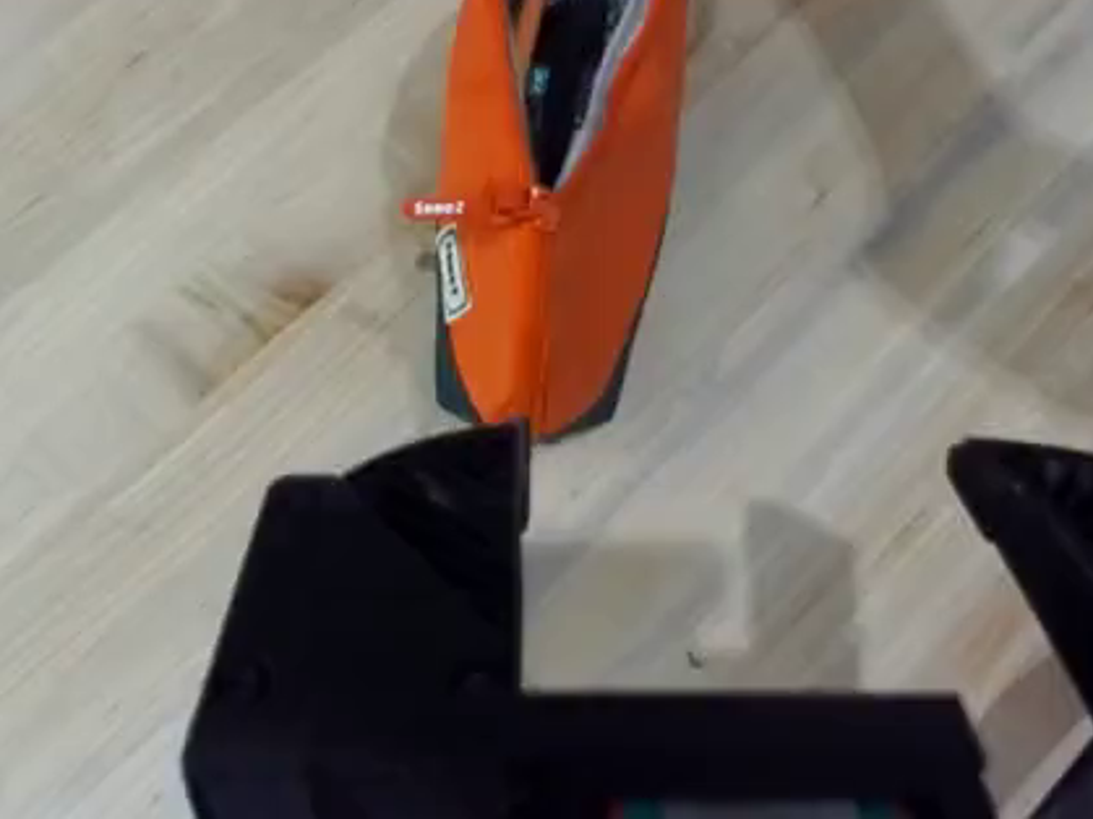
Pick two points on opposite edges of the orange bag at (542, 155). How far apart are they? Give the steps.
True span ≈ 9.8 cm
Endpoints: (443, 133), (672, 186)
Apparent span = √((672 - 443)² + (186 - 133)²) = 235 px
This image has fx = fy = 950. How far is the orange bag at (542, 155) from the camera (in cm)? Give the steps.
Distance from the camera = focal length × true span / apparent span = 950 × 9.8 / 235 = 39.6 cm
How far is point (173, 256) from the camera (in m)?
0.420
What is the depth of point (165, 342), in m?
0.410
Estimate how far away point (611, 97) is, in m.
0.356
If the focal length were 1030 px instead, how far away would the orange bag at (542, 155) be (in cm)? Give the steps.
Distance from the camera = focal length × true span / apparent span = 1030 × 9.8 / 235 = 43.0 cm
